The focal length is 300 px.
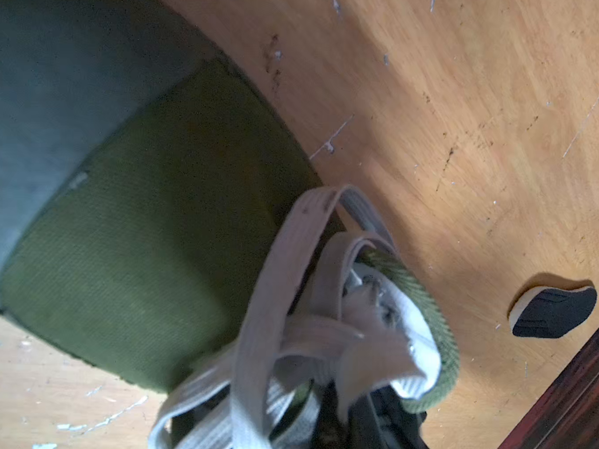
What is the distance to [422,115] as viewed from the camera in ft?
0.515

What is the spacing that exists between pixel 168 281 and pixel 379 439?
76 mm

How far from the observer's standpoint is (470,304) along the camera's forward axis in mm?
264

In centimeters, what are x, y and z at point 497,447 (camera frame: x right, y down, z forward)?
(39.0, 41.3, 53.5)

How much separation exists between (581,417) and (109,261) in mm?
765

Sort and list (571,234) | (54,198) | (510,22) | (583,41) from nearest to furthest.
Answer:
(54,198) < (510,22) < (583,41) < (571,234)

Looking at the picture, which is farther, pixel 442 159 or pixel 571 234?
pixel 571 234

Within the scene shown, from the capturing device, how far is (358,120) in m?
0.145

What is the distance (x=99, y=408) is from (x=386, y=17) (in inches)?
8.87

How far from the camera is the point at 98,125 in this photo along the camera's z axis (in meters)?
0.087

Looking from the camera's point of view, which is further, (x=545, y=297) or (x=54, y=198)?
(x=545, y=297)

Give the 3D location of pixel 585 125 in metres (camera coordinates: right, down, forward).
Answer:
(0.235, -0.077, 0.217)

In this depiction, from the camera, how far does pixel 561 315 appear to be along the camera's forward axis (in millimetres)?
353

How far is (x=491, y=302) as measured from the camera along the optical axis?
0.919 ft

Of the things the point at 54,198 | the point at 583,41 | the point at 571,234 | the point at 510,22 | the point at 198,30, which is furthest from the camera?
the point at 571,234

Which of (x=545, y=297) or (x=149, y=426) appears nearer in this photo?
(x=149, y=426)

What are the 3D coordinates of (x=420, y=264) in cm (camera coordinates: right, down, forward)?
(9.1, 2.8, 21.2)

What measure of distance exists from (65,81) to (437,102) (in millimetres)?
156

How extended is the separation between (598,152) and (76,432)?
16.79 inches

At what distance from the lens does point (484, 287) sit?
0.858 ft

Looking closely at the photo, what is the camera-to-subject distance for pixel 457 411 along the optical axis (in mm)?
368

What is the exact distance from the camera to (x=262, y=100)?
4.83 inches

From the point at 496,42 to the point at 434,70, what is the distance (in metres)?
0.044
